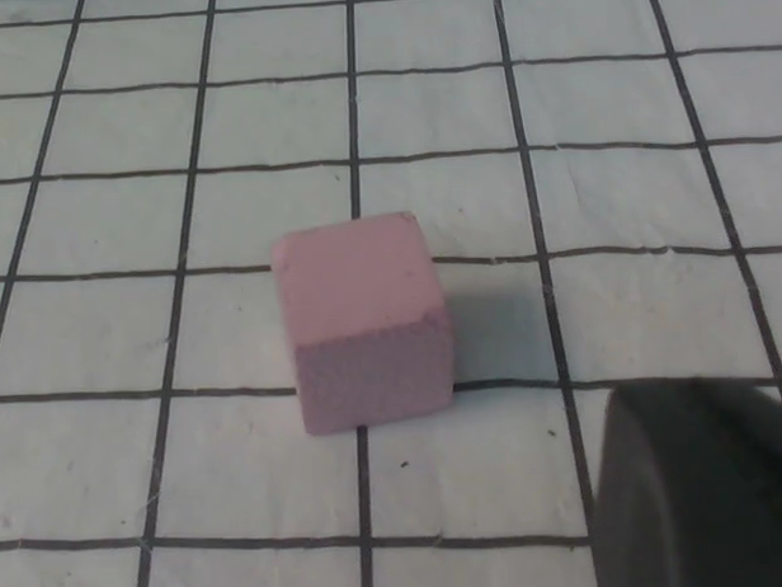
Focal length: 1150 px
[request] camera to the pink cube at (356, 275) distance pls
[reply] Roughly 25.8 cm.
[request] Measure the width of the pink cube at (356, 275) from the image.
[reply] Roughly 3.4 cm.
